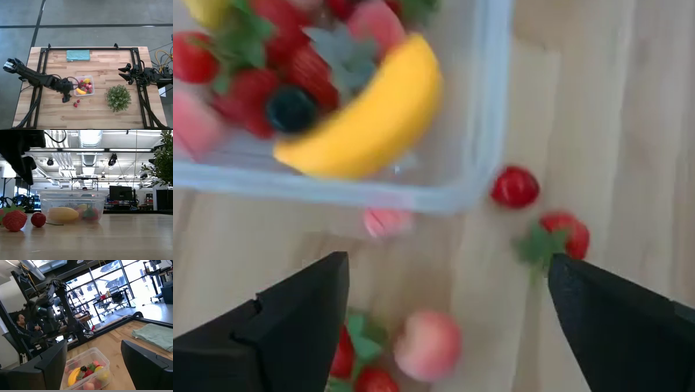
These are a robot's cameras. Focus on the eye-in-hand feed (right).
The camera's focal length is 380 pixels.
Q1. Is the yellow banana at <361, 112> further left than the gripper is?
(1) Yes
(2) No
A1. 1

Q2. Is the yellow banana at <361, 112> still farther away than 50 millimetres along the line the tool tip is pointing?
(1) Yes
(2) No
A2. 1

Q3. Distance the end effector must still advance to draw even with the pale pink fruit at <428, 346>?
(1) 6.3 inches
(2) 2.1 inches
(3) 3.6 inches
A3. 2

